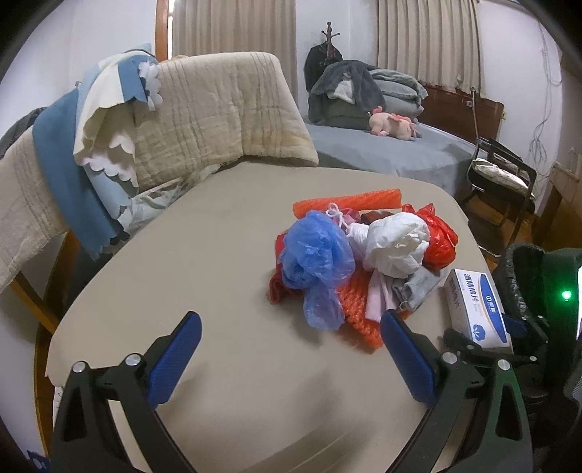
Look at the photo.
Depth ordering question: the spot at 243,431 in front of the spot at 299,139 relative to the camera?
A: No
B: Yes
B
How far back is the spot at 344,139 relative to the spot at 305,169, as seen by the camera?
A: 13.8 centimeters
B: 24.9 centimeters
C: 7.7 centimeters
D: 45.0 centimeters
D
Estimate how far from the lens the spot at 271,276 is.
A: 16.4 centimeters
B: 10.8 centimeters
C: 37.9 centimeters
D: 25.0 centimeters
D
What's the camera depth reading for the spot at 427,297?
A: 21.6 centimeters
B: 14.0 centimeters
A
